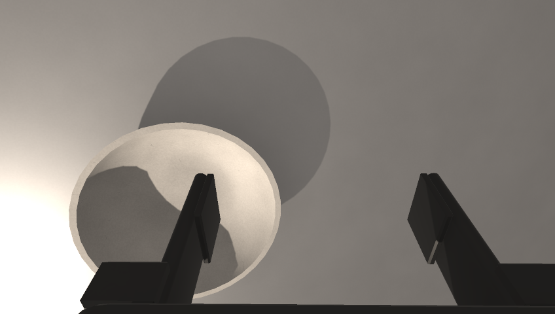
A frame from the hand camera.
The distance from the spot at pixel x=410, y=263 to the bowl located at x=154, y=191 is 19.6 centimetres.
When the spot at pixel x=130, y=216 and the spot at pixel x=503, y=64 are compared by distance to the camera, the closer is the spot at pixel x=130, y=216.
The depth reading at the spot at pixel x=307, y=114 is 18.3 centimetres.
